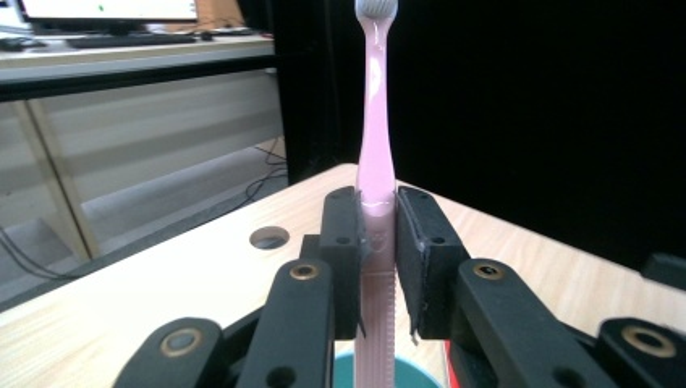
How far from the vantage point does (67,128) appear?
1094 millimetres

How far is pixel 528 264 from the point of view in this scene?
1.362 ft

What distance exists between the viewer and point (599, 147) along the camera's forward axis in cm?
77.6

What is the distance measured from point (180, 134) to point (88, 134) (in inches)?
12.18

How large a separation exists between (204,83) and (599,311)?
1412 mm

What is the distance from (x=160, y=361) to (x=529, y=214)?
1.02 m

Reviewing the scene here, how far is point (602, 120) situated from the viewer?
760mm

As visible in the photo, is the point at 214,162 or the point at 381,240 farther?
the point at 214,162

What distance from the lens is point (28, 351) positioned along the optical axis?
29.1 cm

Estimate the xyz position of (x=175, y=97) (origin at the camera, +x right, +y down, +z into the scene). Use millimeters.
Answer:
(-628, -363, 1310)

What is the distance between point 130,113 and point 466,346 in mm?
1408

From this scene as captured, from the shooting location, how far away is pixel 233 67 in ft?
3.52

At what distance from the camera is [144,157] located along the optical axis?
1311 mm

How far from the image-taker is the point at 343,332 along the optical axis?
3.10 inches

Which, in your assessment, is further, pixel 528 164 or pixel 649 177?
pixel 528 164

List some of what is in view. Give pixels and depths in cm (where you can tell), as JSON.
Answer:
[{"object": "pink toothbrush", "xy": [376, 152], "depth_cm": 10.7}, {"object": "cup", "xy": [421, 372]}]

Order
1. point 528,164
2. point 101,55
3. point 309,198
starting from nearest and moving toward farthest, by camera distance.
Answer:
1. point 309,198
2. point 528,164
3. point 101,55

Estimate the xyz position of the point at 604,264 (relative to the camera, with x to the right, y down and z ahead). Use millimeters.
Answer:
(314, 84, 419)
